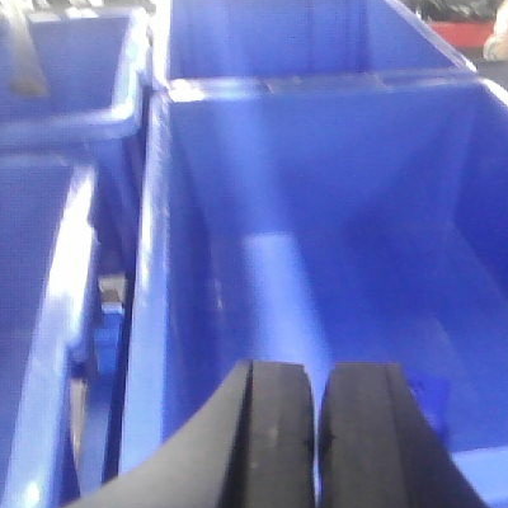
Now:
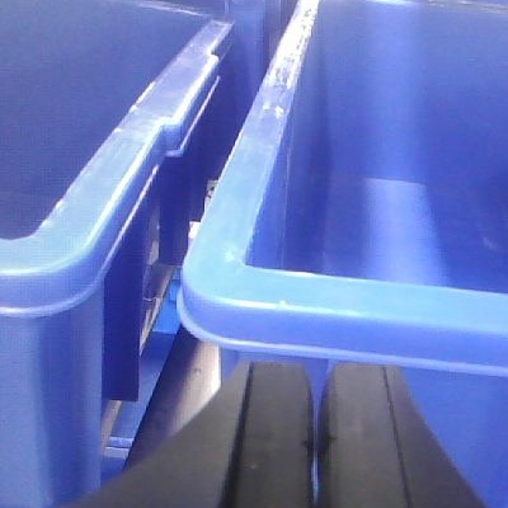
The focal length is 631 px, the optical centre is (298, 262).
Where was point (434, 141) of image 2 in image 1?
[296, 199]
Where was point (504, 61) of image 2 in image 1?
[340, 128]
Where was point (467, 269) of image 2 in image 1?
[341, 320]
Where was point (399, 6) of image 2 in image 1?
[242, 100]
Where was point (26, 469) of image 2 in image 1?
out of view
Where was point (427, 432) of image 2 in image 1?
on the gripper
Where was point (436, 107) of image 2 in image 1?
[291, 173]
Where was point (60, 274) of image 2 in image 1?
out of view
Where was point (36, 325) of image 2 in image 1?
out of view
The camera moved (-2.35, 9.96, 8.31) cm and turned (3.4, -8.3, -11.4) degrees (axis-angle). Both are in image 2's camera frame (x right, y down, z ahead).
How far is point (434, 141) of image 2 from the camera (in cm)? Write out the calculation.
Match in image 1: (296, 199)
Lens distortion: small
Without the rotation = (296, 199) rotated by (-3.4, 8.3, 11.4) degrees = (396, 246)
Shift in y = 246 - 141 = 105 px
Pixels from centre = 246 - 262 = -16 px
Depth = (focal length · move down - pixels from centre · move ahead) / shift = (631 · 9.96 - (-16) · 8.31) / 105 = (6284.76 - (-132.96)) / 105 = 6417.72 / 105 = 61.1 cm
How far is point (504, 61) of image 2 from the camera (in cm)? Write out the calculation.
Match in image 1: (340, 128)
Lens distortion: small
Without the rotation = (340, 128) rotated by (-3.4, 8.3, 11.4) degrees = (454, 184)
Shift in y = 184 - 61 = 123 px
Pixels from centre = 184 - 262 = -78 px
Depth = (focal length · move down - pixels from centre · move ahead) / shift = (631 · 9.96 - (-78) · 8.31) / 123 = (6284.76 - (-648.18)) / 123 = 6932.94 / 123 = 56.4 cm
